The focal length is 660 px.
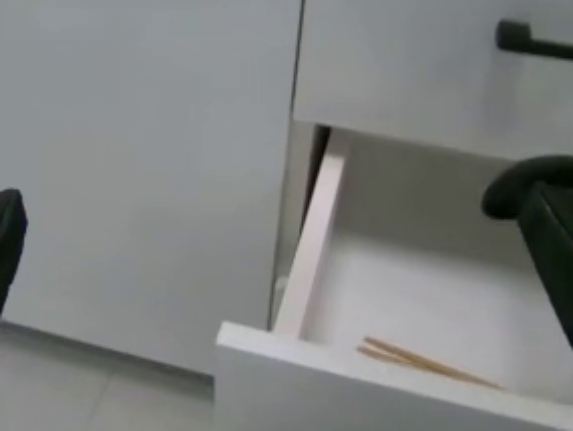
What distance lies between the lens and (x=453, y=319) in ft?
2.090

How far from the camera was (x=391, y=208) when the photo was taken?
2.382 feet

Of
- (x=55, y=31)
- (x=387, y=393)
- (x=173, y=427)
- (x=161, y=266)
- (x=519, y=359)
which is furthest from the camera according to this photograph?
(x=173, y=427)

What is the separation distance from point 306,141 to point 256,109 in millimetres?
52

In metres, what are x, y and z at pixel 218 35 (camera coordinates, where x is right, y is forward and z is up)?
(-0.054, 0.511, 0.138)

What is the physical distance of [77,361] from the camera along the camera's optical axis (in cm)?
91.2

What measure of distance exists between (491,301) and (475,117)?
0.712 feet

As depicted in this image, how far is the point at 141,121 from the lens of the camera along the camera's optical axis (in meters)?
0.578

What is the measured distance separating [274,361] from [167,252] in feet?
1.018

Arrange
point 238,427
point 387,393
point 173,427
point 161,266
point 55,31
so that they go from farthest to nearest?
point 173,427 > point 161,266 > point 55,31 > point 238,427 > point 387,393

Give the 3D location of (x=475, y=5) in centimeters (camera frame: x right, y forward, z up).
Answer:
(12.6, 46.2, 14.0)

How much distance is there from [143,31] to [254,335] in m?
0.265

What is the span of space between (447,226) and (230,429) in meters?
0.360

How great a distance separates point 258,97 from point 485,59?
174 millimetres

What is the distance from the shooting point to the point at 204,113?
56.1cm

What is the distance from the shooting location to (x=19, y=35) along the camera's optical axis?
54.5 cm

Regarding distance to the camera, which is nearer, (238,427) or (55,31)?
(238,427)

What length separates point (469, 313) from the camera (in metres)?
0.644

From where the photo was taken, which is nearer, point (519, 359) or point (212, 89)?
point (212, 89)

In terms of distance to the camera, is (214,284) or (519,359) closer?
(519,359)

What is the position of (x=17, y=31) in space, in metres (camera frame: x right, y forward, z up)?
(-0.227, 0.542, 0.154)

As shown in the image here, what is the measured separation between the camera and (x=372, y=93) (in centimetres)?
52.1

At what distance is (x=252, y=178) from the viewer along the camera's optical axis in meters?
0.596
